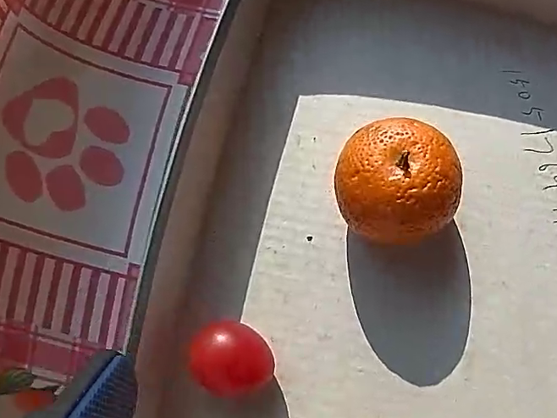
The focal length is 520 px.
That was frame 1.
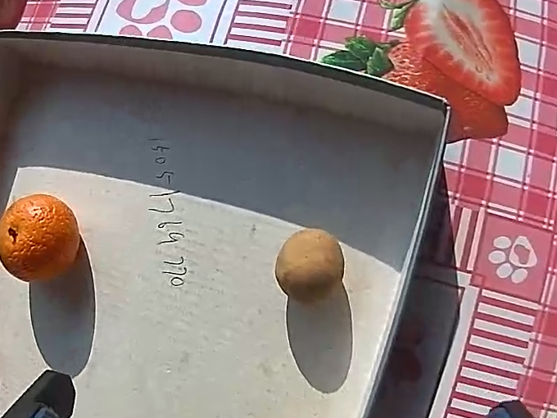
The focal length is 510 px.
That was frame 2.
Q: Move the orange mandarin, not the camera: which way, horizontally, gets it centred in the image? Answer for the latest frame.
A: right
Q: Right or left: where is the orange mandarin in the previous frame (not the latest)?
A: right
